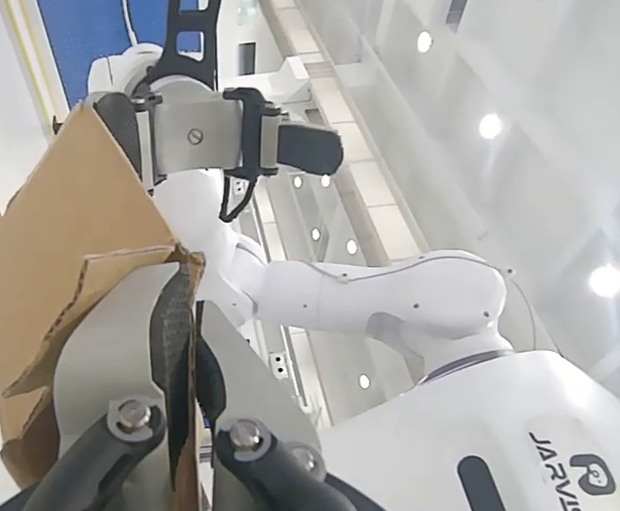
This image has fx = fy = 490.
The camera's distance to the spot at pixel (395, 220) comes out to 5.77 m.
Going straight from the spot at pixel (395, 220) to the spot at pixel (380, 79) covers 1.72 m.
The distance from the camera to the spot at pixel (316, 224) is 6.34 m.
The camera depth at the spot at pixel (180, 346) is 0.11 m.
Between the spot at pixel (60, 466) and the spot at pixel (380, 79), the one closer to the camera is the spot at pixel (60, 466).
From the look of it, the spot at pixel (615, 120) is 4.00 m from the camera.
